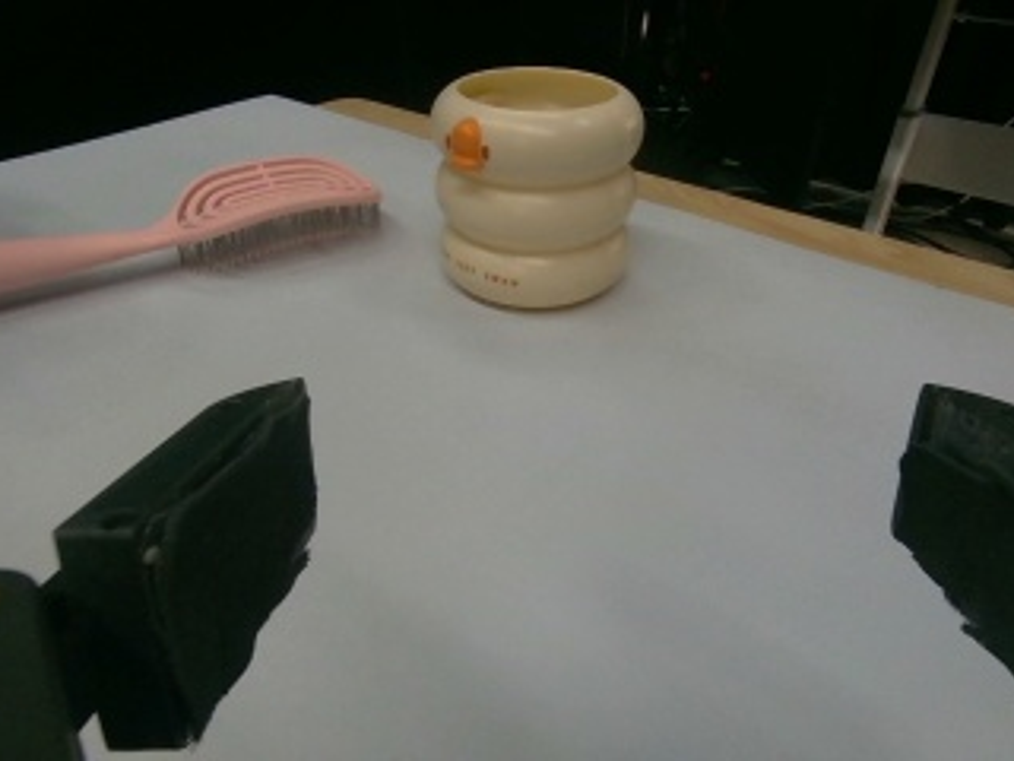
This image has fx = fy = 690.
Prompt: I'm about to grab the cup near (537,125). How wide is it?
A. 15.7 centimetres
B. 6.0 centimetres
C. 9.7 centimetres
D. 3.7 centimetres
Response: C

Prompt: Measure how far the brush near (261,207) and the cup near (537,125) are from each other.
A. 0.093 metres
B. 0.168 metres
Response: B

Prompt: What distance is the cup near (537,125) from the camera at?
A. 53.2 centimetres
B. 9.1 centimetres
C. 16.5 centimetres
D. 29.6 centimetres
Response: D

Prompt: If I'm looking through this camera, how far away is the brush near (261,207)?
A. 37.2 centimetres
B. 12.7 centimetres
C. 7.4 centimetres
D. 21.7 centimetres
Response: A

